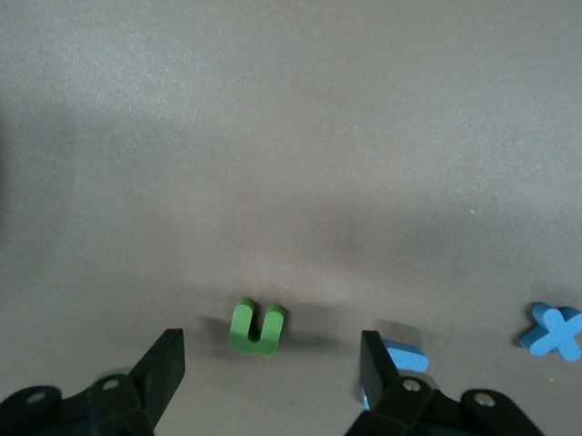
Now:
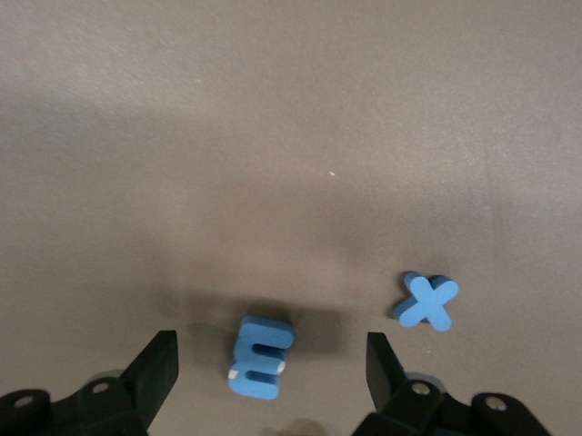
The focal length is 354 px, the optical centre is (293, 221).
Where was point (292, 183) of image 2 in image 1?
[432, 221]
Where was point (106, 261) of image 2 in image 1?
[257, 290]
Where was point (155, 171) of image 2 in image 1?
[309, 209]
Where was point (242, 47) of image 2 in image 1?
[395, 99]
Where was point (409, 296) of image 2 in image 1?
[536, 326]
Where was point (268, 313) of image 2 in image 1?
[401, 340]
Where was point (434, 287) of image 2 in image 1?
[566, 319]
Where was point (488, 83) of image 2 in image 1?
out of view
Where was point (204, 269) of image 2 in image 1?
[345, 298]
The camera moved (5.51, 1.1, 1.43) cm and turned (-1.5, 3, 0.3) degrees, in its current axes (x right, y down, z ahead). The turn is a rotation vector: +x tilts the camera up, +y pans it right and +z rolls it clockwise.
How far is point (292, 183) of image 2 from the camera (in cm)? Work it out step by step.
Match in image 1: (432, 221)
Lens distortion: small
Without the rotation = (432, 221) rotated by (1.5, -3, -0.3) degrees = (411, 211)
Shift in x = 411 - 292 = 119 px
Pixels from centre = 411 - 293 = 118 px
Depth = (focal length · move right - pixels from centre · move ahead) / shift = (354 · 5.51 - 118 · 1.43) / 119 = (1950.54 - 168.74) / 119 = 1781.8 / 119 = 15.0 cm
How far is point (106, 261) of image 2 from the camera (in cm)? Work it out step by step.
Match in image 1: (257, 290)
Lens distortion: small
Without the rotation = (257, 290) rotated by (1.5, -3, -0.3) degrees = (239, 281)
Shift in x = 239 - 106 = 133 px
Pixels from centre = 239 - 293 = -54 px
Depth = (focal length · move right - pixels from centre · move ahead) / shift = (354 · 5.51 - (-54) · 1.43) / 133 = (1950.54 - (-77.22)) / 133 = 2027.76 / 133 = 15.2 cm
